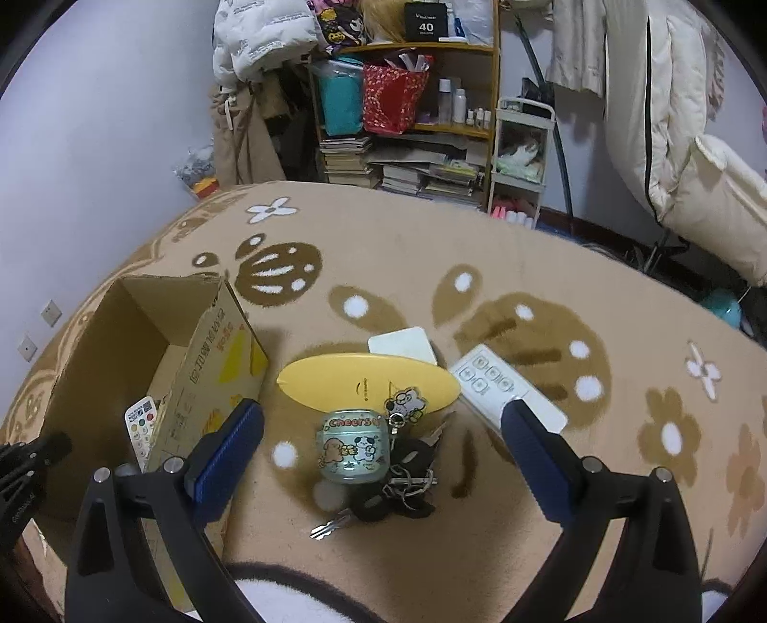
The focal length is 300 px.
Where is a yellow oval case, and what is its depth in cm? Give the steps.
Location: (326, 384)
Opposite edges: (276, 382), (458, 383)
Size in pixels = √((458 - 276)² + (383 - 382)²) = 182 px
Actual size ≈ 14.7 cm
Depth = focal length · actual size / size in pixels = 300 · 14.7 / 182 = 24.2 cm
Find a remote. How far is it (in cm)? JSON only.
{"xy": [488, 381], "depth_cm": 22.8}
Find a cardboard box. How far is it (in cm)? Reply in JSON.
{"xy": [177, 340], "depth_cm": 26.6}
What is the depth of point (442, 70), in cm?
80.0
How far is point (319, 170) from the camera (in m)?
1.15
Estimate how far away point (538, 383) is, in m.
0.23
